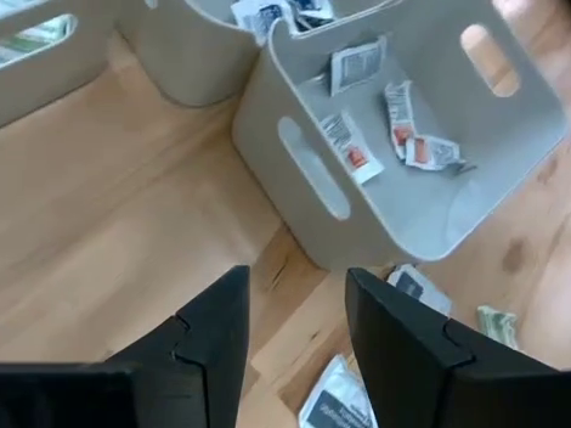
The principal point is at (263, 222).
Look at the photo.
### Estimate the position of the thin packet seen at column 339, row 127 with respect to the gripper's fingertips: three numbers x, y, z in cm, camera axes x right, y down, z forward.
4.5, -8.7, 17.4

